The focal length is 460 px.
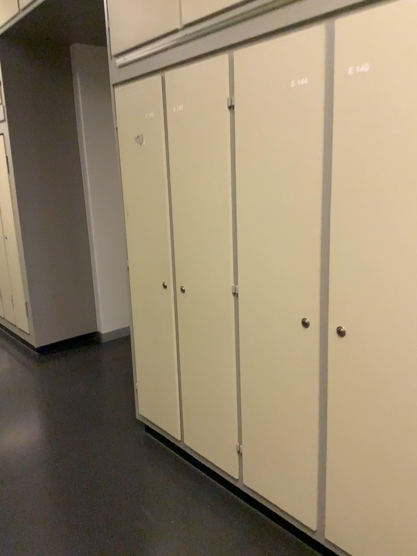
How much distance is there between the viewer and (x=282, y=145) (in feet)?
4.91

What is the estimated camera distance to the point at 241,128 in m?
1.61

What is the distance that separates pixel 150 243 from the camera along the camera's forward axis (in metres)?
2.17

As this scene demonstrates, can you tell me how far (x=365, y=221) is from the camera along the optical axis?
1.32m

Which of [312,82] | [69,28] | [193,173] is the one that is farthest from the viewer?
[69,28]

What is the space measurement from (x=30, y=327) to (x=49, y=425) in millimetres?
1274

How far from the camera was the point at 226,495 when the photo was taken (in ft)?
6.74

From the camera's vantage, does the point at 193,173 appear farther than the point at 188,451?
No

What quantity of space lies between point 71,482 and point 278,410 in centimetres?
112

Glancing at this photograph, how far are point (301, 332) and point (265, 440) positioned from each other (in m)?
0.52

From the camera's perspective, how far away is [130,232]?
2193 millimetres

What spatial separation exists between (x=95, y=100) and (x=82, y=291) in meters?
1.60

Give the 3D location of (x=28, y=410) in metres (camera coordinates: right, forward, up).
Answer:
(-1.11, 2.86, -0.86)

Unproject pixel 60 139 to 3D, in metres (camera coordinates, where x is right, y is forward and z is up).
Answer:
(-1.16, 3.67, 1.05)

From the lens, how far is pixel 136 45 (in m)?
2.00

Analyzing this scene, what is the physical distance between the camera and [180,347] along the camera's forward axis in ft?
7.08

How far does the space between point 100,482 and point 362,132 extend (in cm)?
189

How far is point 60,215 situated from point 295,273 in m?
2.71

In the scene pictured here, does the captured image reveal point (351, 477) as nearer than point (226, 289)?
Yes

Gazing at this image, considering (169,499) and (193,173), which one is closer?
(193,173)

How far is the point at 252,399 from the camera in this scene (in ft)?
5.97

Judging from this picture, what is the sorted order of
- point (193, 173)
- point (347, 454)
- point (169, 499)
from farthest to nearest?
1. point (169, 499)
2. point (193, 173)
3. point (347, 454)

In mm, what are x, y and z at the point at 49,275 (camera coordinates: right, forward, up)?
(-1282, 3758, -32)
